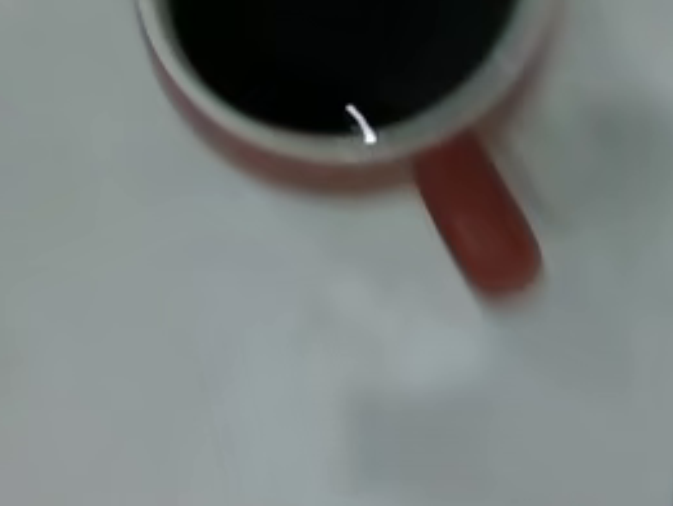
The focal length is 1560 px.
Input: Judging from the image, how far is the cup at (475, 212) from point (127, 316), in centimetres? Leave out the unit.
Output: 11.2
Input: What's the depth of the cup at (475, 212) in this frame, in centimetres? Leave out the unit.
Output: 34.5
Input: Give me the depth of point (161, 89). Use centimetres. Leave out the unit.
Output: 41.0
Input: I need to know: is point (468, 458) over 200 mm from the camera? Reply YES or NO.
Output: YES
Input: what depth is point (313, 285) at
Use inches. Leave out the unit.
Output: 16.2
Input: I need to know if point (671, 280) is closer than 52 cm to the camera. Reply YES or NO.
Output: YES
